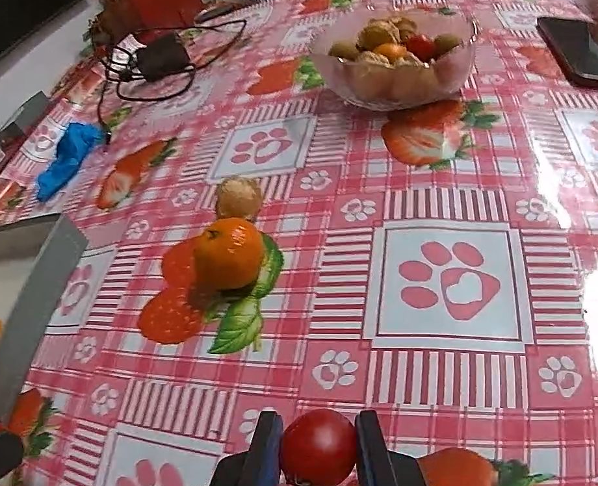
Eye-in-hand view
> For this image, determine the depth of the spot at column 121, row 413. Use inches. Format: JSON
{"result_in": 7.2}
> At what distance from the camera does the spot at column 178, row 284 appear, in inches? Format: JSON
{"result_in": 8.9}
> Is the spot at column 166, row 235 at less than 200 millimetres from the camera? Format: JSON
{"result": false}
